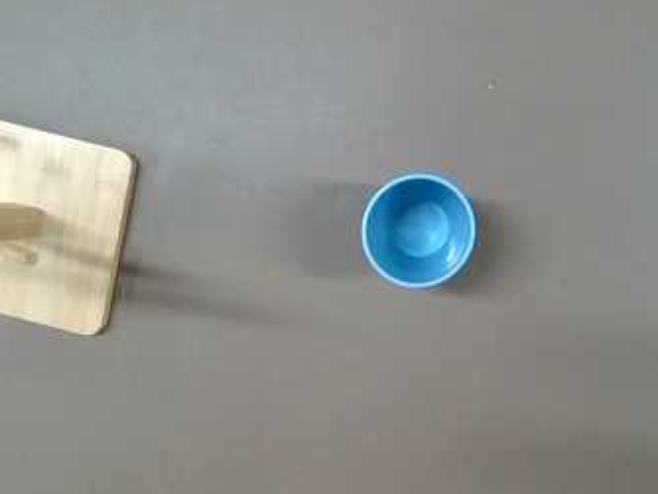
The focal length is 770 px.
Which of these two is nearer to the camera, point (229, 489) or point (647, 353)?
point (647, 353)

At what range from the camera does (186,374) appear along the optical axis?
0.662 metres

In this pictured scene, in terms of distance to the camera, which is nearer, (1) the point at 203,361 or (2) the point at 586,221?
(2) the point at 586,221

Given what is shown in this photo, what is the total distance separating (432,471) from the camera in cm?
63.9

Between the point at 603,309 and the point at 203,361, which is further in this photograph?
the point at 203,361

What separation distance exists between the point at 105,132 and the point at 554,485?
48.3cm

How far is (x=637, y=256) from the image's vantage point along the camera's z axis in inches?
24.14

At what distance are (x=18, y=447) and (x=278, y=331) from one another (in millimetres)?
258

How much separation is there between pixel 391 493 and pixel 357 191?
0.852 feet

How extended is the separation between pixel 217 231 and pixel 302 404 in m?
0.163

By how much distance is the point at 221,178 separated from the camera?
0.651 meters

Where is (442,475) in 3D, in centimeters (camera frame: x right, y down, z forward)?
(9.7, 19.7, 63.8)

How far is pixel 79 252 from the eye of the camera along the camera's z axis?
2.158 ft

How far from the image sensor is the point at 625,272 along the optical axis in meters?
0.615

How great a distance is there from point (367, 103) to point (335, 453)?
0.973ft

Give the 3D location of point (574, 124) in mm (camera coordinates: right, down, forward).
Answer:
(199, -98, 616)

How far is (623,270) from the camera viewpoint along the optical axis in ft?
2.018

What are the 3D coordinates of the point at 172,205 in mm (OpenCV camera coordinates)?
(-130, -33, 657)

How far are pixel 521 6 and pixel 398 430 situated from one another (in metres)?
0.361

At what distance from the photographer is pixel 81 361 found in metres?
0.672

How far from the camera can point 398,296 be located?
638mm
